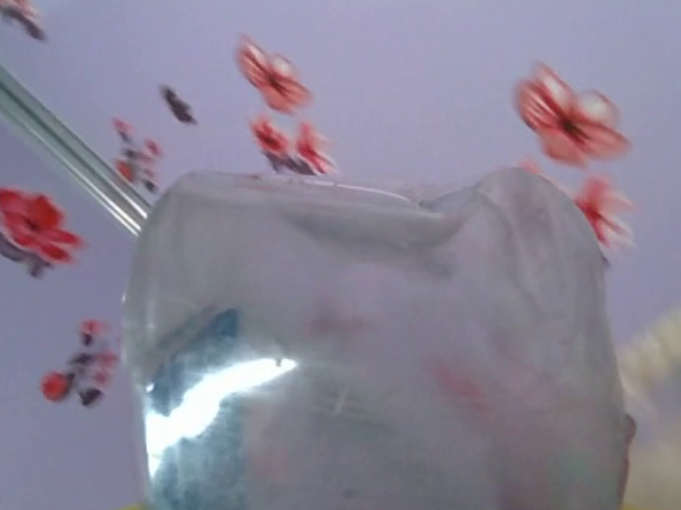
Operator: Between the spot at x=417, y=401 and the spot at x=665, y=113, how far is it? I need it in cm.
Robot: 33.6
Operator: Please compute the straight-line distance between the spot at x=218, y=448 and the spot at x=647, y=351. I need it in cm.
Robot: 35.5
Operator: In this picture, how far from the camera is the spot at x=346, y=123? I need it in cm.
Robot: 49.3
Operator: Okay, the spot at x=665, y=113 versus the spot at x=417, y=401: which one's closer to the camera?
Robot: spot at x=417, y=401
Operator: I need to know if the spot at x=113, y=214 is closer than 200 cm to the camera. (yes/no)
Robot: Yes
